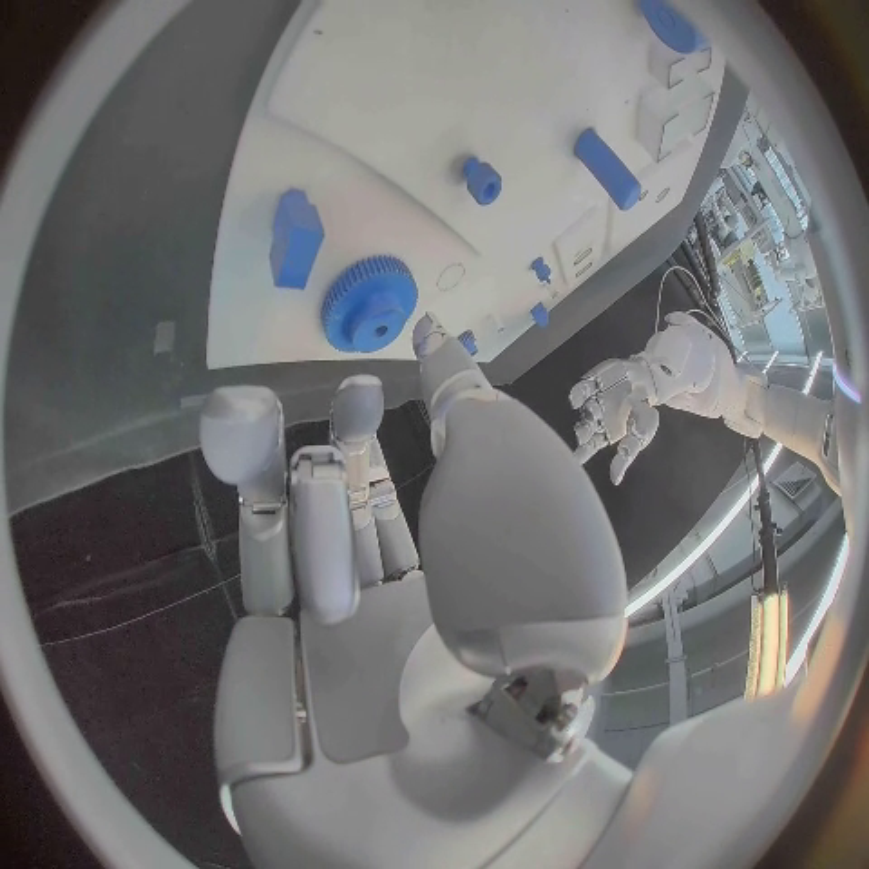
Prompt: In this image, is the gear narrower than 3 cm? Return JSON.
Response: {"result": false}

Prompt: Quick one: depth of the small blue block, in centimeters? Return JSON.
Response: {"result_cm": 6.1}

